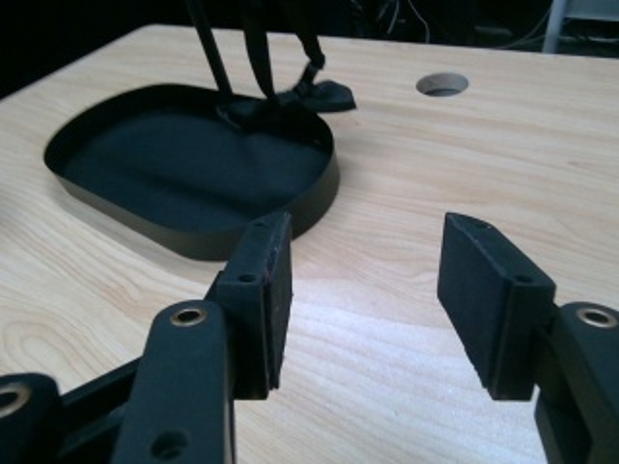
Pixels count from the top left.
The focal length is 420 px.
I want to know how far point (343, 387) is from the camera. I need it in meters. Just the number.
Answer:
0.208
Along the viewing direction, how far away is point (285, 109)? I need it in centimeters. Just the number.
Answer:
29.7
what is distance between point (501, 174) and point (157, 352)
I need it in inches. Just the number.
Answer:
11.3
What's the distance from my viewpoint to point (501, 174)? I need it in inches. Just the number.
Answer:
11.6
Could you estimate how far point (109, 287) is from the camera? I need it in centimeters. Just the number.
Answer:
29.1
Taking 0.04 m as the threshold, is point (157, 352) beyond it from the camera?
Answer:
Yes.
